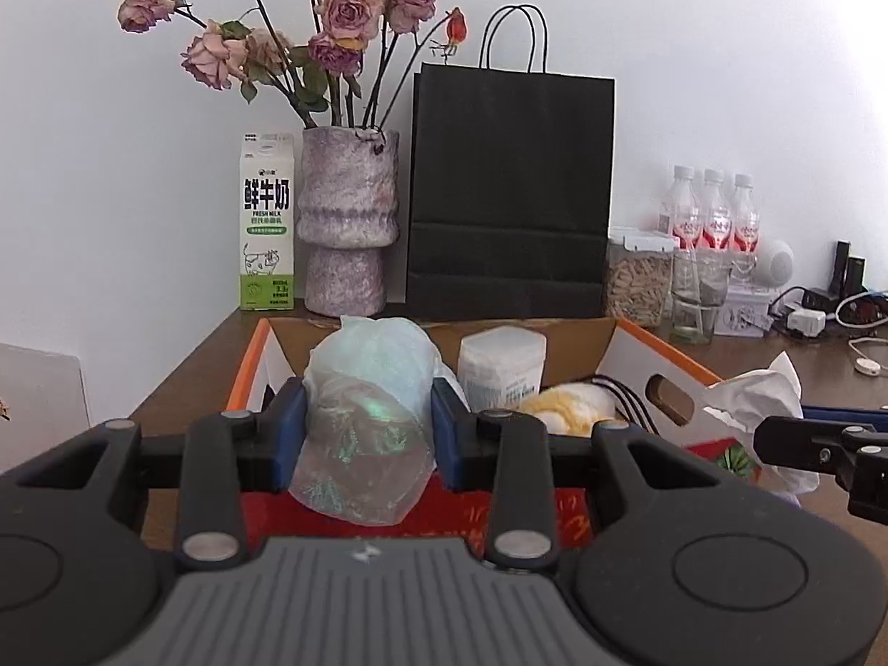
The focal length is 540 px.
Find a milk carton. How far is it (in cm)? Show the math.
Pixel: (267, 153)
Endpoints: (240, 221), (293, 221)
Size in the image = 293 − 240 = 53 px
Actual size ≈ 6.9 cm
Distance from the camera = focal length × actual size / size in the image = 540 × 6.9 / 53 = 70.3 cm
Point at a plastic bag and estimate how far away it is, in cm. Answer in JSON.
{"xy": [366, 460], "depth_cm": 13.2}
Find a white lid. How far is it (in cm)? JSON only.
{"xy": [505, 347], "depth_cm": 36.9}
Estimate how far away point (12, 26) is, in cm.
76.1
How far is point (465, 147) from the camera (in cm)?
64.9
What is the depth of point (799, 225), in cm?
72.0
